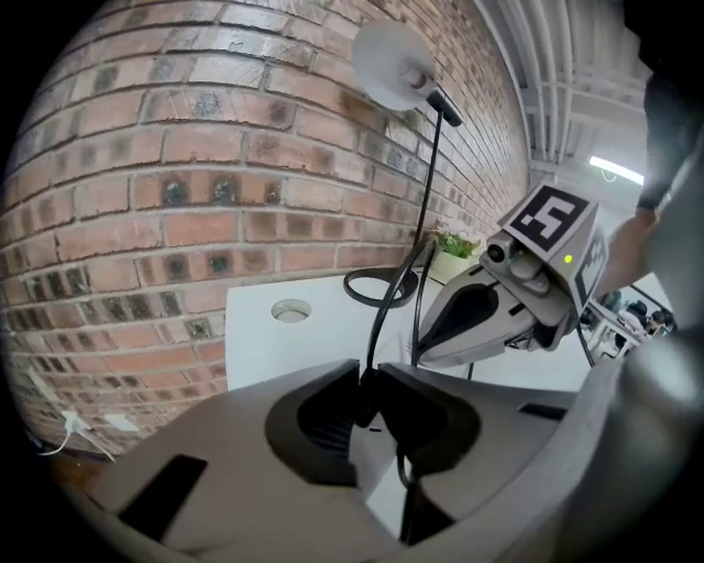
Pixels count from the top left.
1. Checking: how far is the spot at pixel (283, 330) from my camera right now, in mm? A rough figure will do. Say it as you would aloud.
one hundred ninety-two millimetres
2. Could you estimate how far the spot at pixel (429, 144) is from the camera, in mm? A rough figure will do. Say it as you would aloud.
three hundred seventy-one millimetres
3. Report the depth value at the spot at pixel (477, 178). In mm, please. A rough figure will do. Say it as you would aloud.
six hundred eighteen millimetres
